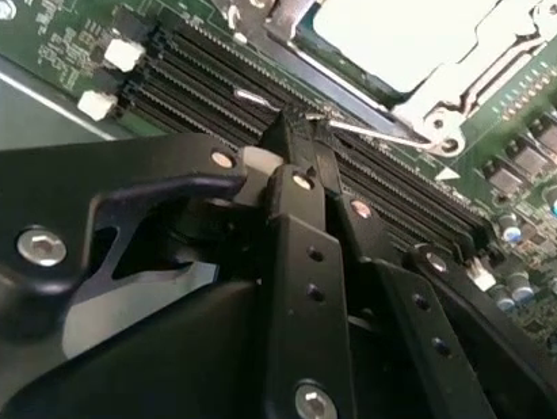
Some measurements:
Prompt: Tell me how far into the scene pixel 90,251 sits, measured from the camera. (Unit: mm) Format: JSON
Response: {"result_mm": 74}

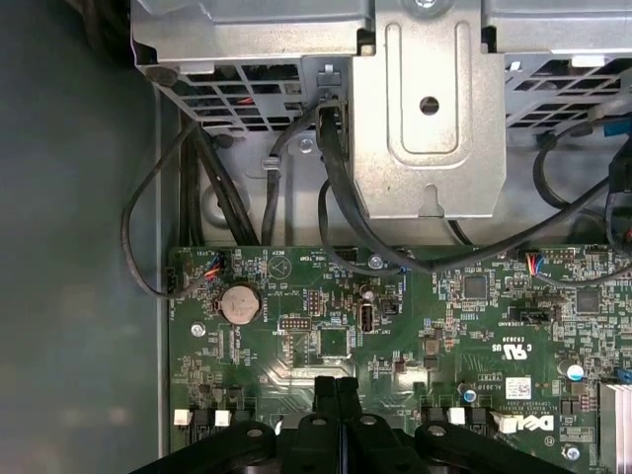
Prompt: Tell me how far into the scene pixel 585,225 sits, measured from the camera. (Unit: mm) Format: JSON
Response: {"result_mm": 214}

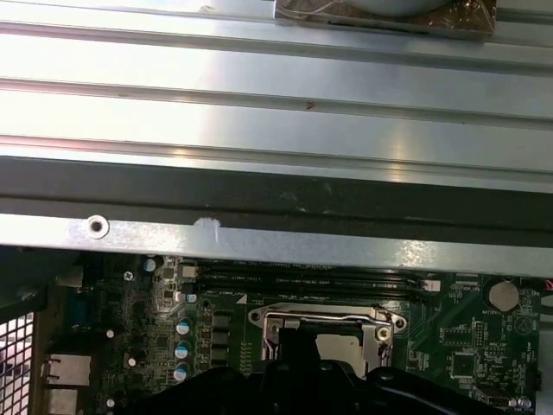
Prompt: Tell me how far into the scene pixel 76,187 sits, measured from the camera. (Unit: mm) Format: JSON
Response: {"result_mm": 70}

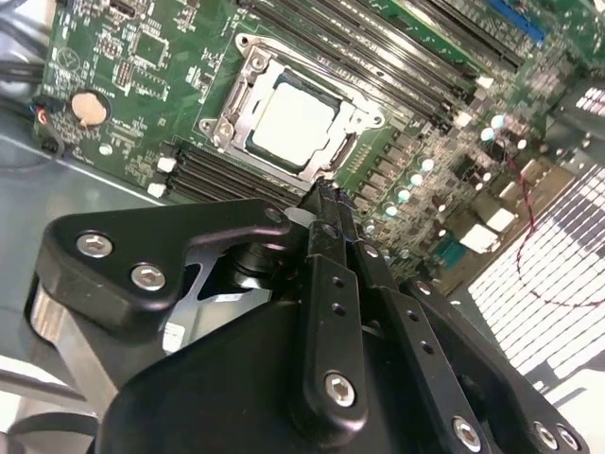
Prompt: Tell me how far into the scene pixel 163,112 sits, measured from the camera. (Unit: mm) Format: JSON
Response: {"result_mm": 233}

